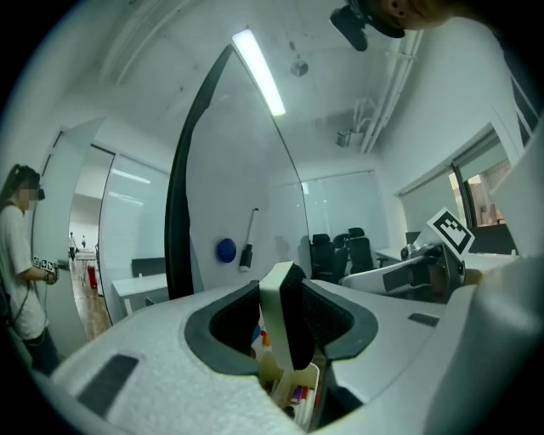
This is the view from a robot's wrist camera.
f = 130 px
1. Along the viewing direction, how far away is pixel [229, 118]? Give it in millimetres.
about 176 mm
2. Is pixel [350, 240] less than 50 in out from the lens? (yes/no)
no
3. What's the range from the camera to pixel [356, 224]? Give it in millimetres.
about 2271 mm
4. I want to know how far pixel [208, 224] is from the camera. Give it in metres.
about 0.129 m
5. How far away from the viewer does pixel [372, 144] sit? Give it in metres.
about 2.023 m
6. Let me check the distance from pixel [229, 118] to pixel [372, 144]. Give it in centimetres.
about 303.9 cm
